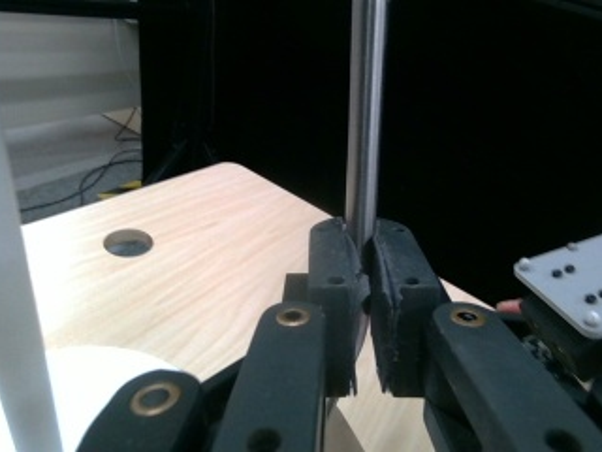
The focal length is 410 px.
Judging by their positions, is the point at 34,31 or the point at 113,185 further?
the point at 113,185

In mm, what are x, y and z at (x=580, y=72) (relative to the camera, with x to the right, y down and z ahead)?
(635, -349, 893)

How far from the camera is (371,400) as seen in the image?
0.35m

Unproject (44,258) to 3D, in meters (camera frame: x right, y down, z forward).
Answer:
(-0.250, 0.032, 0.407)

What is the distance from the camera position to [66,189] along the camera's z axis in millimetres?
1655

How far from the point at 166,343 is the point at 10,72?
54.42 inches

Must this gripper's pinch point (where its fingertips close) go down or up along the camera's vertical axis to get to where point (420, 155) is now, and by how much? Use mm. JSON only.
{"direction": "up", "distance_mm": 212}

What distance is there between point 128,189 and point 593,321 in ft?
5.78

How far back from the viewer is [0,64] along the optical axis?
1.29 m

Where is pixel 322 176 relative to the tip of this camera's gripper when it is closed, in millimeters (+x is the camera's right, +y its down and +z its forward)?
(60, -177, 1273)

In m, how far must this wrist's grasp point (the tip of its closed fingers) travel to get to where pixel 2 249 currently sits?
0.11

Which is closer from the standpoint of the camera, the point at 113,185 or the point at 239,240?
the point at 239,240

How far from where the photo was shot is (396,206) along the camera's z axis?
1269 mm

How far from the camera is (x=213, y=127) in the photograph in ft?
5.03

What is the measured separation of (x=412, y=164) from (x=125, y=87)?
121.3 centimetres

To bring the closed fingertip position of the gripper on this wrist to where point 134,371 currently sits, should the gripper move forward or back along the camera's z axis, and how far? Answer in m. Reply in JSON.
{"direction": "forward", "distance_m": 0.202}

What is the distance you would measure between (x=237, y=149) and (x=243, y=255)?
1118 millimetres

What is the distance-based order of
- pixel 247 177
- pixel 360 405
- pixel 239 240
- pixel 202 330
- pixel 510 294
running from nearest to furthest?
pixel 360 405, pixel 202 330, pixel 239 240, pixel 247 177, pixel 510 294

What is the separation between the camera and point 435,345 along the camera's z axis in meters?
0.07

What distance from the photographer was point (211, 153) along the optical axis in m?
1.52

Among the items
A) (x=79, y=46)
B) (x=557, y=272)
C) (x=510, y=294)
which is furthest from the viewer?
(x=79, y=46)

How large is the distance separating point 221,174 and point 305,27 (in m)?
0.81

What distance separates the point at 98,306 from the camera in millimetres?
375

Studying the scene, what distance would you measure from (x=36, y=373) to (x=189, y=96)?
4.391ft

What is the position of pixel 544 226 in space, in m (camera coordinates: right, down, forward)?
(0.645, 0.002, 1.049)

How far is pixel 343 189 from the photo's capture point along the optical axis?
136.0 centimetres

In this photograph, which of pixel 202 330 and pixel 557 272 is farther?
pixel 202 330
